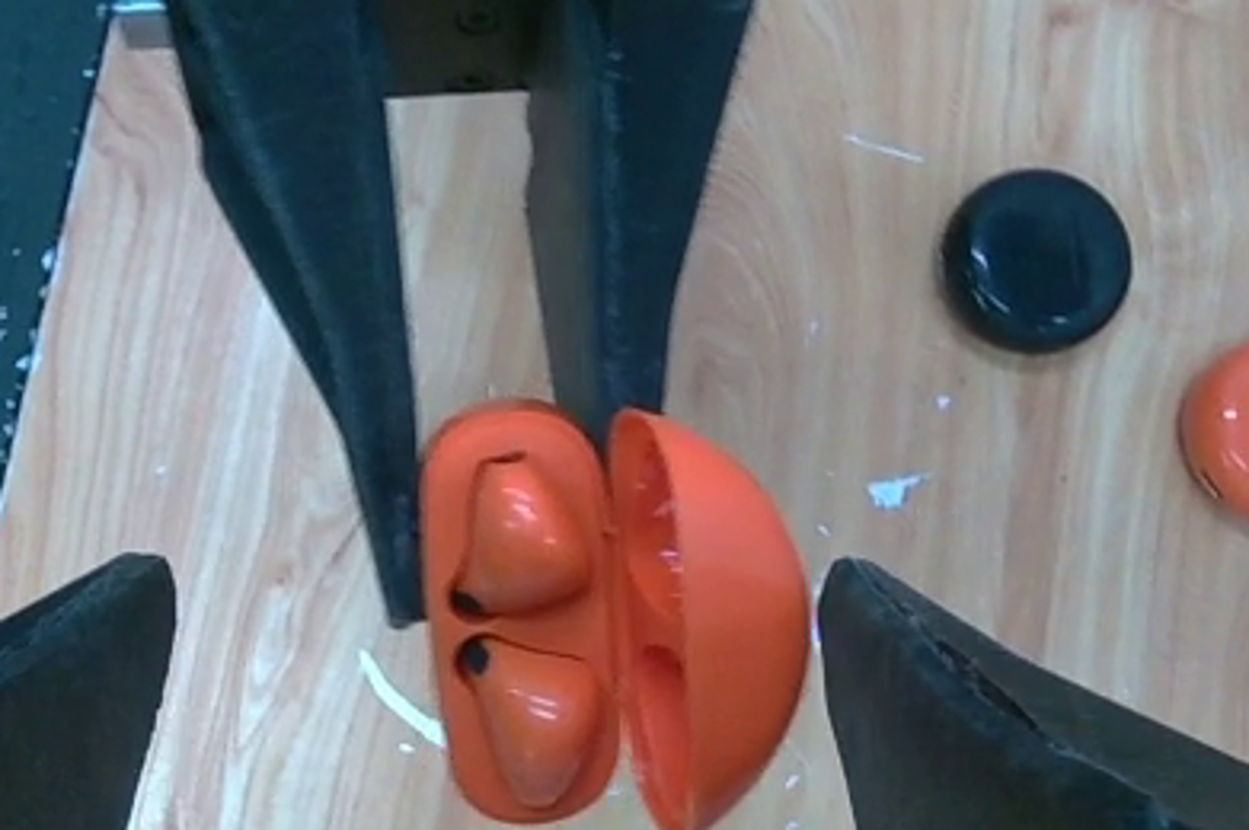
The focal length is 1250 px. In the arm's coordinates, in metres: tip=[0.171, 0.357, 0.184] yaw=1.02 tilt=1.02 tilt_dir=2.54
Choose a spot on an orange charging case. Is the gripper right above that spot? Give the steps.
Orange charging case: pixel (630, 595)
Going straight down, the gripper lands at: (492, 592)
Gap right in the picture ≈ 0.015 m
Gap up in the picture ≈ 0.000 m
Picture right, in the arm's axes = (cos(yaw), sin(yaw)) = (cos(1.02), sin(1.02)) = (0.523, 0.852)
Picture up, in the arm's axes = (-sin(yaw), cos(yaw)) = (-0.852, 0.523)
Move = gap right × picture right + gap up × picture up = 0.015 × (0.523, 0.852) + 0.000 × (-0.852, 0.523) = (0.008, 0.013) m
New position = tip + move = (0.171, 0.357) + (0.008, 0.013) = (0.179, 0.370) m
Distance to move = √(0.008² + 0.013²) = 0.015 m
Lined up (within 0.02 m)? 0.015 < 0.02, so yes
